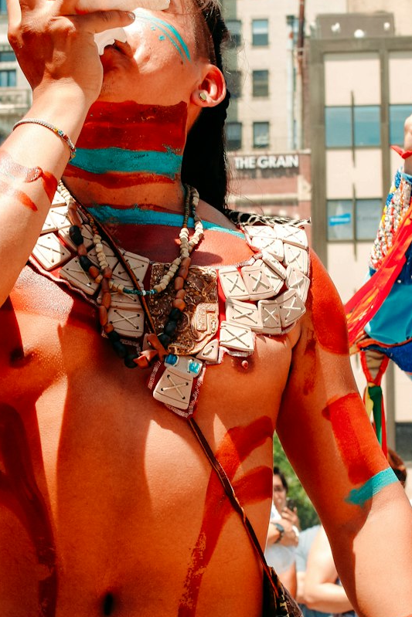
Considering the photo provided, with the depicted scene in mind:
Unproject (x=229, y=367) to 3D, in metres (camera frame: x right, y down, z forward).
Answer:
(0.04, 0.10, 2.19)

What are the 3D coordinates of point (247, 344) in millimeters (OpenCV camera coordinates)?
(69, 59, 2211)

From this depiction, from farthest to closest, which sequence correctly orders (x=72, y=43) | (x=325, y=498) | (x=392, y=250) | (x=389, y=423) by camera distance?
(x=389, y=423) → (x=392, y=250) → (x=325, y=498) → (x=72, y=43)

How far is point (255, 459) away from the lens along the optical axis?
2.20 meters

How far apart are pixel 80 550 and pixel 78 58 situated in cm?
74

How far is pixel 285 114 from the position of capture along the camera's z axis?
68214 mm

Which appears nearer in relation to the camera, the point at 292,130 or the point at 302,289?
the point at 302,289

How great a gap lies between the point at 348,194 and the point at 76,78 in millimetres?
40135

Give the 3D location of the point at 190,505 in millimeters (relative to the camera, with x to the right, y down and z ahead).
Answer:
(-24, 306, 2084)

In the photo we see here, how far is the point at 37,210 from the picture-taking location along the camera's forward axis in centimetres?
191

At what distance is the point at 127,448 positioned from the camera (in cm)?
205

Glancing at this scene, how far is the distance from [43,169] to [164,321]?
1.18 feet

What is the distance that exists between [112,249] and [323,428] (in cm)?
50

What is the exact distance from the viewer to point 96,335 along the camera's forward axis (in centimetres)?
211

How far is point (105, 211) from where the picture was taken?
2307 mm

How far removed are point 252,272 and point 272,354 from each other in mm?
149

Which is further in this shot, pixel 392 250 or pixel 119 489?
pixel 392 250

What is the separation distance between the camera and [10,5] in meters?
2.14

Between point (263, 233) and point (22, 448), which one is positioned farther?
point (263, 233)

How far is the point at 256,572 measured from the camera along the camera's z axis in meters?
2.19

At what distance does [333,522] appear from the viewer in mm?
2354

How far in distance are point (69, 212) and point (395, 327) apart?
1.71m

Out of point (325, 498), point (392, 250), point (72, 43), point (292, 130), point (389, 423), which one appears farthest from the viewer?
point (292, 130)
